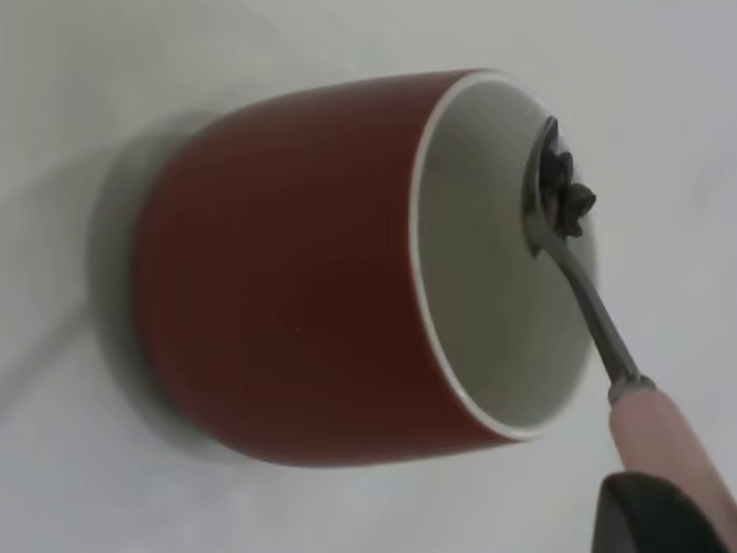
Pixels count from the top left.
[INFO] pixel column 551, row 99 camera distance (cm): 45.0
[INFO] pixel column 329, row 431 to pixel column 727, row 122 straight line (cm): 45.4
[INFO] camera range to pixel column 443, row 413 (cm): 20.8
